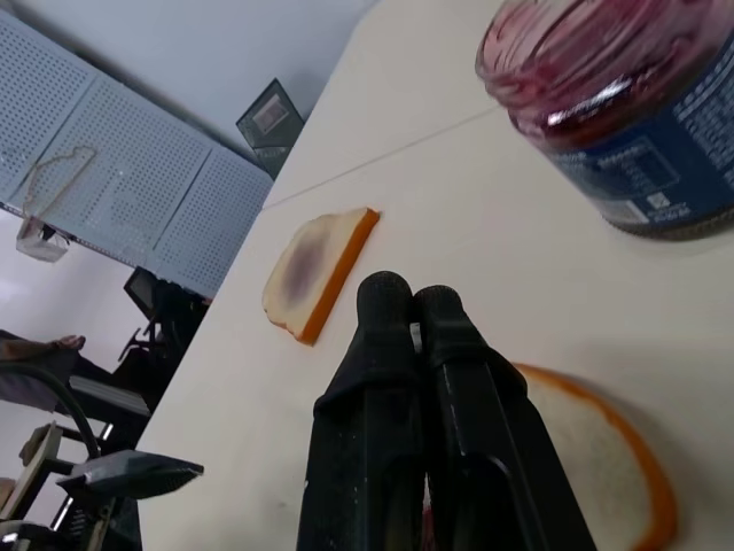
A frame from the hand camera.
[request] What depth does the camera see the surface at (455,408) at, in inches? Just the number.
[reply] 2.5
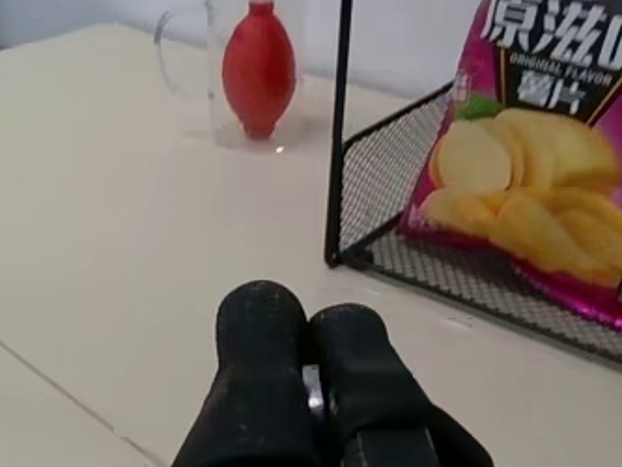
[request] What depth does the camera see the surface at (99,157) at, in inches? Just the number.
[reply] 19.3
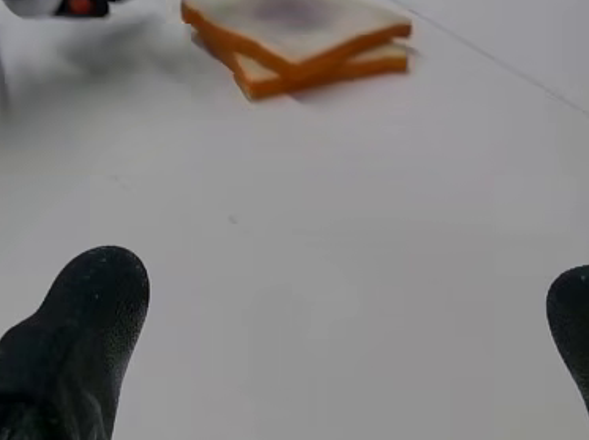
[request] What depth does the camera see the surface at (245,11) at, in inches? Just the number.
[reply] 16.6
